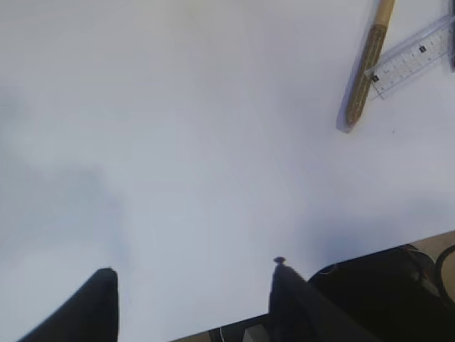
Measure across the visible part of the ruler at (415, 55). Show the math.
Physical size ≈ 3.2 cm
Edge pixels: (406, 40), (425, 70)
Size in pixels = sqrt((425 - 406)^2 + (70 - 40)^2) = 36 px
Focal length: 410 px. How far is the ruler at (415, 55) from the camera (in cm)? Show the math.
Distance from the camera = focal length * physical size / size in pixels = 410 * 3.2 / 36 = 36.4 cm
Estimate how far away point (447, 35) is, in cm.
37.7
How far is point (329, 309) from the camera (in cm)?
9.2
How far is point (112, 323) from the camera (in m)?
0.11
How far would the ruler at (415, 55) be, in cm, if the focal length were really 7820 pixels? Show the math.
Distance from the camera = focal length * physical size / size in pixels = 7820 * 3.2 / 36 = 695.1 cm
